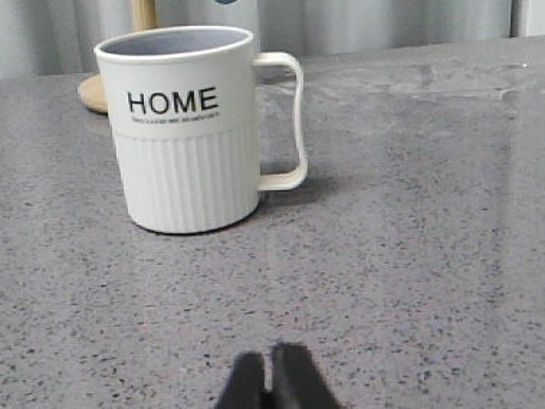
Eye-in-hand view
Question: Which of the surface at (81, 42) or the surface at (5, 185) is the shorter distance from the camera?
(A) the surface at (5, 185)
(B) the surface at (81, 42)
Answer: A

Question: Which of the surface at (364, 344) or the surface at (58, 143) is the shorter distance from the camera?
(A) the surface at (364, 344)
(B) the surface at (58, 143)
Answer: A

Question: Which of the surface at (388, 79) or the surface at (69, 226) is the shorter distance from the camera?
(A) the surface at (69, 226)
(B) the surface at (388, 79)
Answer: A

